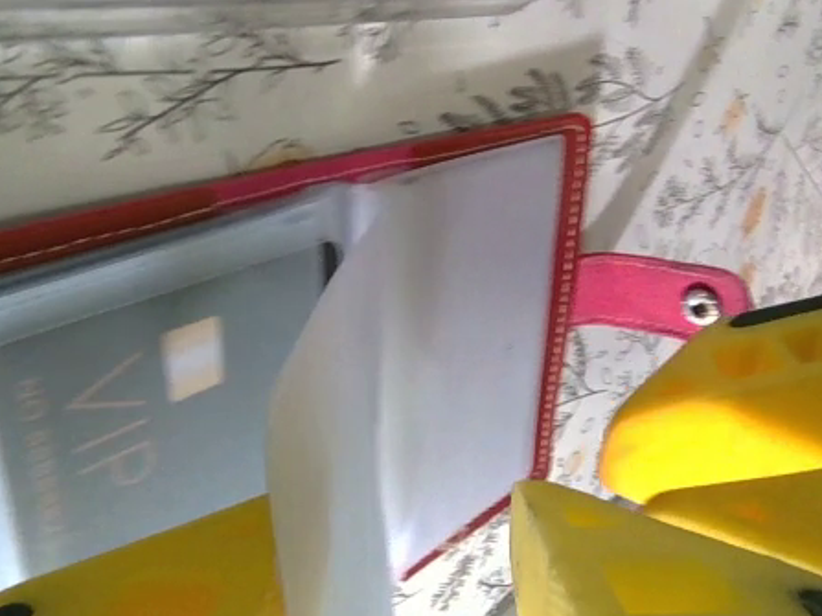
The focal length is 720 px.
How does the arm need to move the fingertips, in the gripper frame, to reach the grey card seen at (157, 405)?
[a] 34 mm left, 12 mm up and 8 mm forward
[b] 34 mm right, 12 mm up and 8 mm forward
=> [a] 34 mm left, 12 mm up and 8 mm forward
How far must I translate sideways so my jaws align with the white leaf seen at (431, 333)? No need to be exact.
=> 4 mm right.
I need the approach-axis distance from the fingertips to the white leaf seen at (431, 333).
[a] 106 mm
[b] 53 mm
[c] 27 mm
[d] 14 mm
=> [b] 53 mm
